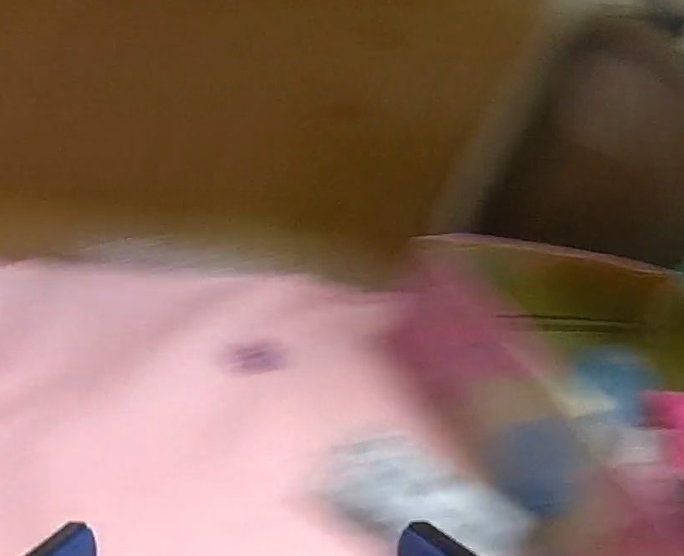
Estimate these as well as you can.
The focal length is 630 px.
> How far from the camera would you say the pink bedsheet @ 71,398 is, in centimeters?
24.3 cm
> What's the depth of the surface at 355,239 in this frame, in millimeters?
434 mm
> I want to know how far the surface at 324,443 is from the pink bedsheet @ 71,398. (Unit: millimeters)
114 mm
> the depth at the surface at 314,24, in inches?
13.2 in
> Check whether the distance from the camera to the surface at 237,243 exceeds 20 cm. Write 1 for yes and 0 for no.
1
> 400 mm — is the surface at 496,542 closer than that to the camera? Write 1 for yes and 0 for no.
1
